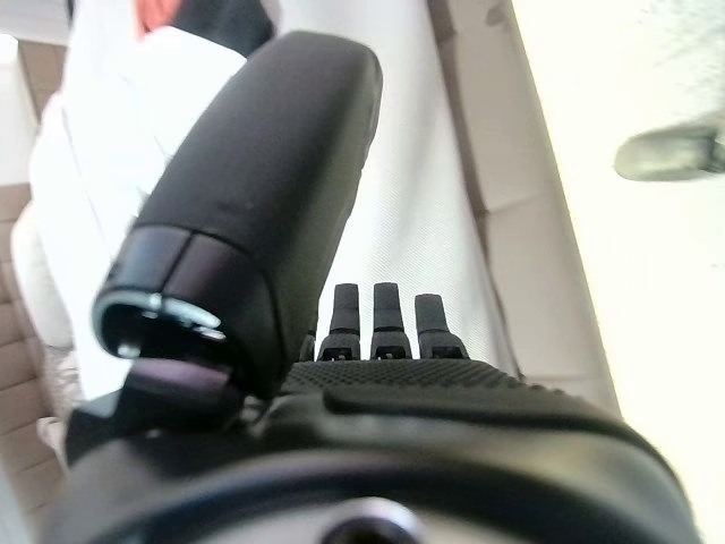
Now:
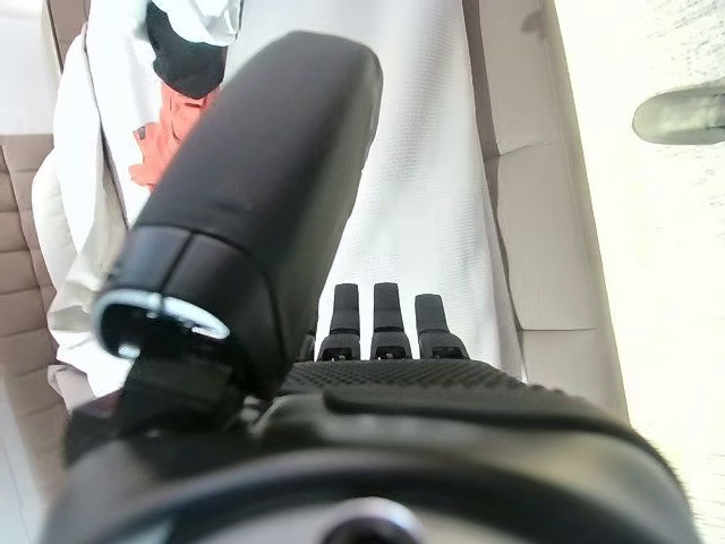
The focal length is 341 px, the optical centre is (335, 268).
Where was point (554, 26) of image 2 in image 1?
[529, 85]
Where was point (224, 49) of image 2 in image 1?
hidden
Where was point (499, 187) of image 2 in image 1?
[488, 245]
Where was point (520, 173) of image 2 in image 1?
[508, 230]
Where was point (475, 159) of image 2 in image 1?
[462, 224]
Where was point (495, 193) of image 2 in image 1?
[485, 251]
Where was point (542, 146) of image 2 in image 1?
[527, 203]
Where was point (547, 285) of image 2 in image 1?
[546, 338]
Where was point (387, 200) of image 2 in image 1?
[379, 275]
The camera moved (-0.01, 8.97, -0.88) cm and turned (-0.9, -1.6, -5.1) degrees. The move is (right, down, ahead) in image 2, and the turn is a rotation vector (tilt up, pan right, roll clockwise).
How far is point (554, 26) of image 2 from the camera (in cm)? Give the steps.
Match in image 1: (529, 85)
Lens distortion: small
With the camera's turn undone = (529, 85) rotated by (0.9, 1.6, 5.1) degrees = (560, 94)
Parallax in y = 94 − 26 = 68 px
Pixels from centre = 94 − 268 = -174 px
Depth = (focal length × move down − pixels from centre × move ahead) ÷ parallax = (341 × 8.97 − (-174) × (-0.88)) ÷ 68 = (3058.77 − 153.12) ÷ 68 = 2905.65 ÷ 68 = 42.7 cm
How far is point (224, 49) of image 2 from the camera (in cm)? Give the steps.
Match in image 1: hidden, so can't triangulate
Depth ≈ 46.9 cm
